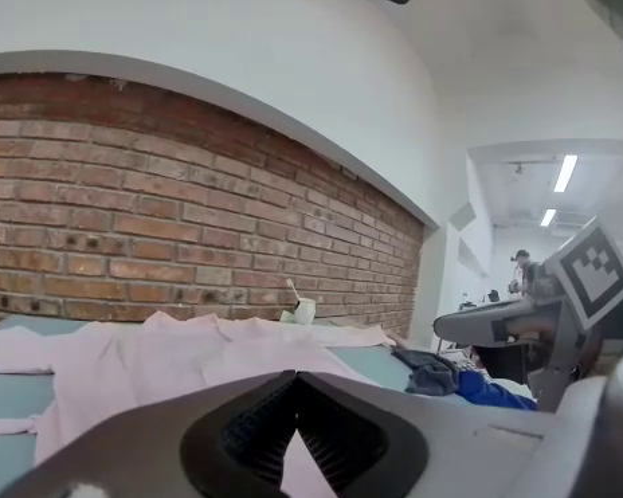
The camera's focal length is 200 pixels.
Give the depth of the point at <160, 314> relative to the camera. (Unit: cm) About 43.1 cm.
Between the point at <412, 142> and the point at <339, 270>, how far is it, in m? About 0.909 m.
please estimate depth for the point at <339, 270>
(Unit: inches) About 36.2 in.
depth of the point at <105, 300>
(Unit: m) About 0.363 m.
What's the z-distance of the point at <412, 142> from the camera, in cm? About 112.1 cm.
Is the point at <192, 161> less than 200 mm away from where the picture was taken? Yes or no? No.
